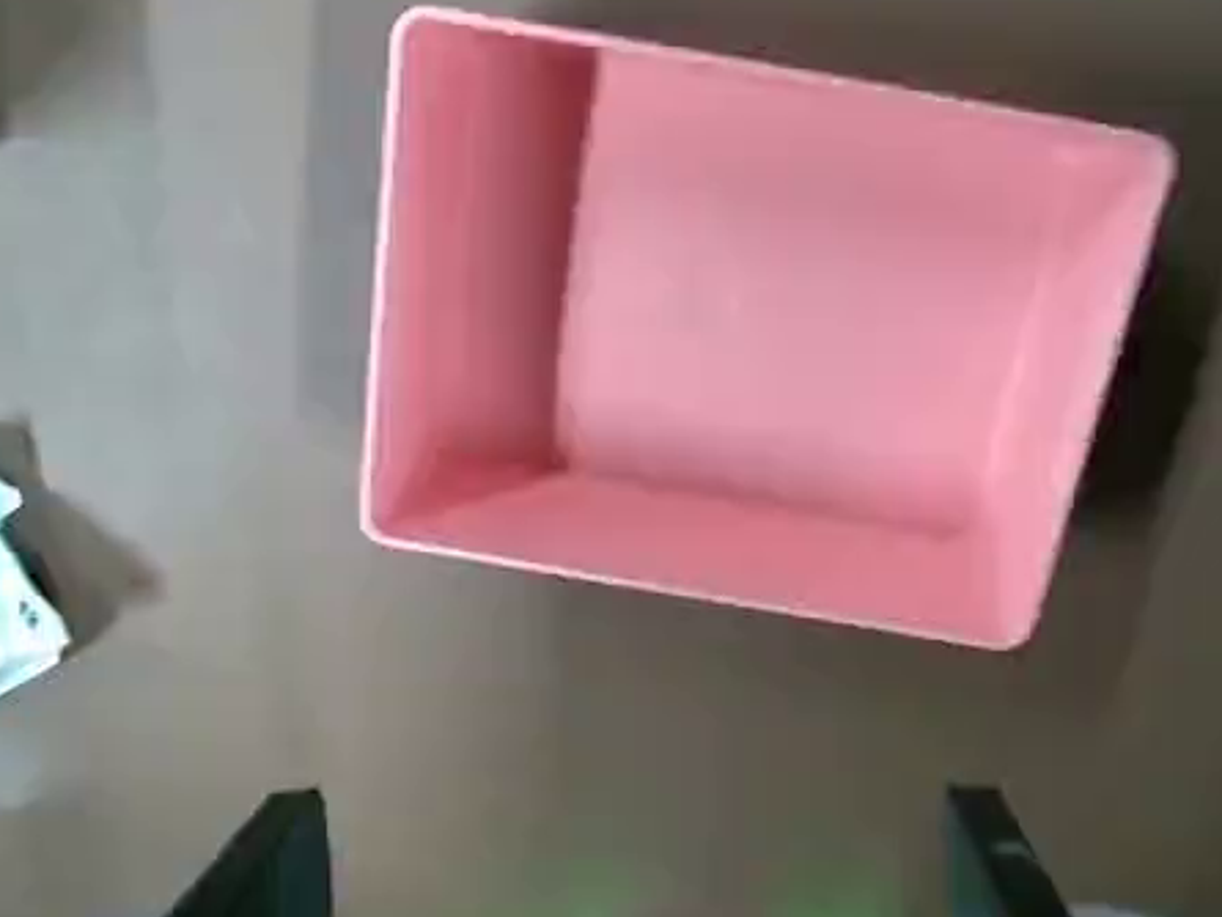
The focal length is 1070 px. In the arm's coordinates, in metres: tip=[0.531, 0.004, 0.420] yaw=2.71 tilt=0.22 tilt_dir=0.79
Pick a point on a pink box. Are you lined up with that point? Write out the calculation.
Pink box: pixel (734, 330)
Going straight down, the gripper lands at: (752, 274)
Error right in the image ≈ -0.009 m
Error up in the image ≈ -0.029 m
Image right, in the arm's axes = (cos(yaw), sin(yaw)) = (cos(2.71), sin(2.71)) = (-0.908, 0.418)
Image up, in the arm's axes = (-sin(yaw), cos(yaw)) = (-0.418, -0.908)
Move = error right × image right + error up × image up = -0.009 × (-0.908, 0.418) + (-0.029) × (-0.418, -0.908) = (0.020, 0.023) m
New position = tip + move = (0.531, 0.004) + (0.020, 0.023) = (0.551, 0.027) m
Distance to move = √(0.020² + 0.023²) = 0.030 m
Lined up (within 0.02 m)? 0.030 ≥ 0.02, so no
